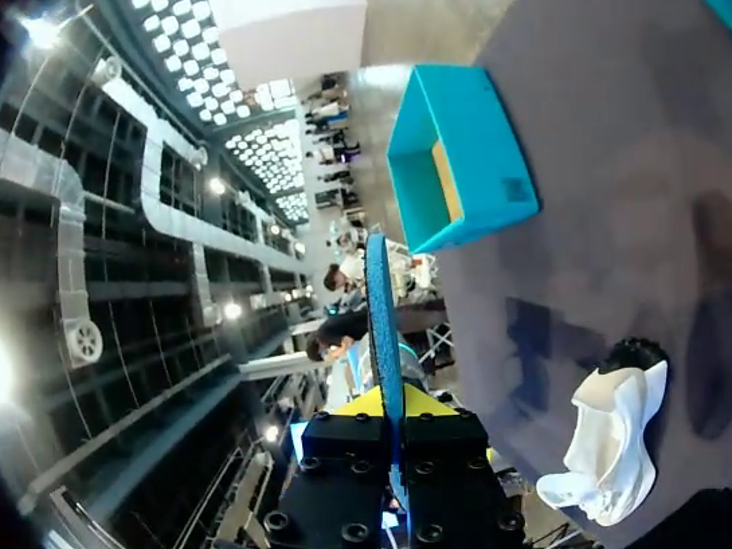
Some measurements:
Of point (195, 255) and point (562, 448), the one sitting further away is point (195, 255).
The scene depth at point (180, 204) is 17 feet.
The estimated depth of point (304, 71) from the camera is 15 feet.
